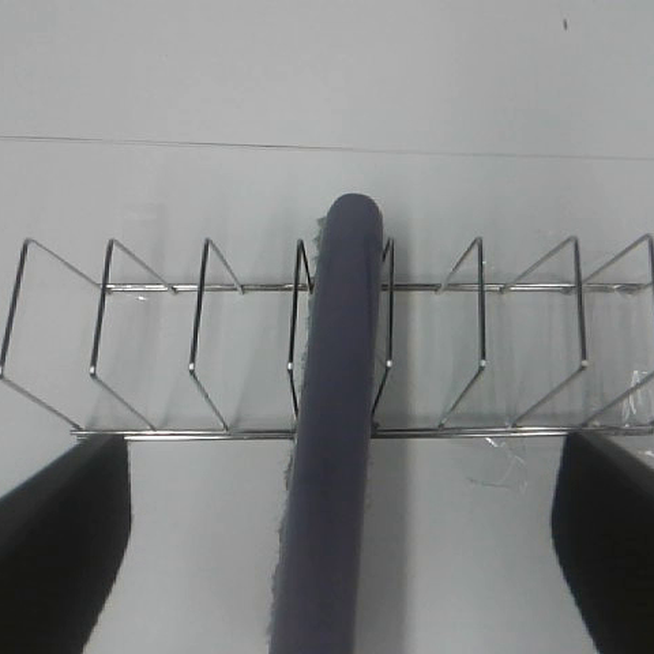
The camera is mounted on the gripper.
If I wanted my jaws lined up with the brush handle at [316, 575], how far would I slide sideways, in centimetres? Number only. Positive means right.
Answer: -0.7
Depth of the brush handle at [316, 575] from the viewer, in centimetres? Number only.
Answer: 22.3
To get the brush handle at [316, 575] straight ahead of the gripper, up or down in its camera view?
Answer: down
